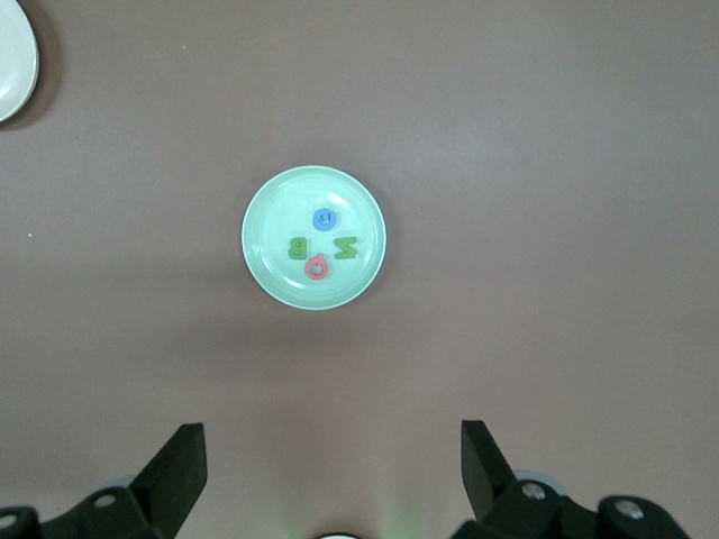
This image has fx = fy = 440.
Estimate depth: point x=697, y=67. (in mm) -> 577 mm
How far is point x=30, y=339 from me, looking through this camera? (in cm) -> 65.7 cm
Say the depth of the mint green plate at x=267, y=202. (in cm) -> 60.6 cm
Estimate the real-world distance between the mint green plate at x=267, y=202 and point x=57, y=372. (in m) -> 0.425 m
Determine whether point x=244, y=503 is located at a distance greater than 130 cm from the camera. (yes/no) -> No
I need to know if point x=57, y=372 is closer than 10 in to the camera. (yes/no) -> No
